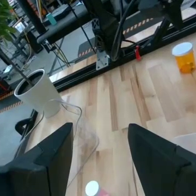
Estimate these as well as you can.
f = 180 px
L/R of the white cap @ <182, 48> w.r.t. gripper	right
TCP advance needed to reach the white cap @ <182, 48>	35.7 cm
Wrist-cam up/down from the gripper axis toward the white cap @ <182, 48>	up
